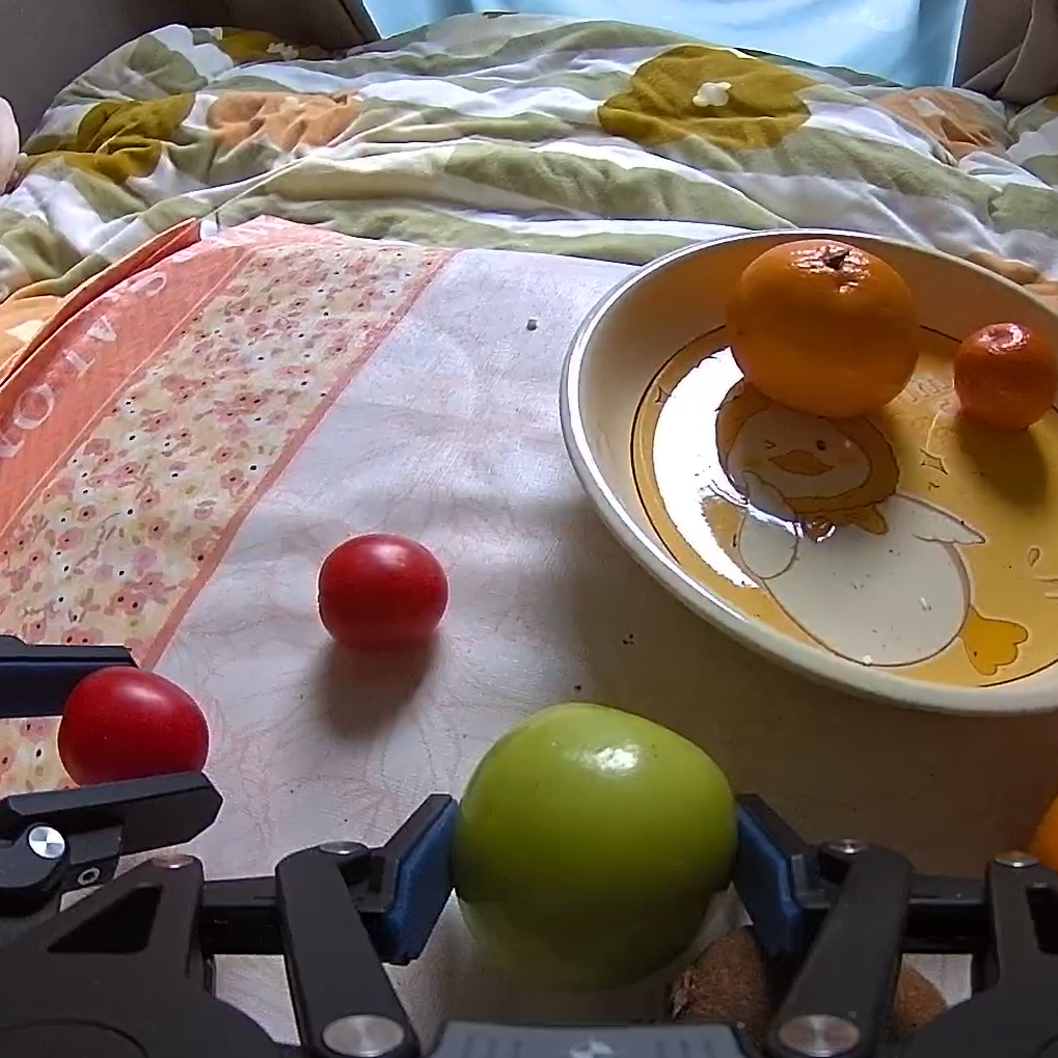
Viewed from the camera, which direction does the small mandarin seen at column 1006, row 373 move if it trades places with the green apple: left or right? left
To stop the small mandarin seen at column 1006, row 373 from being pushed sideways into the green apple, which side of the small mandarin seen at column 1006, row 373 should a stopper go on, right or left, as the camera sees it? left
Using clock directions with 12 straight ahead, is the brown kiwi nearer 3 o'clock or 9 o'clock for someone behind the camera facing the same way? 3 o'clock
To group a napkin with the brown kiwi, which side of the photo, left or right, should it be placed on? right
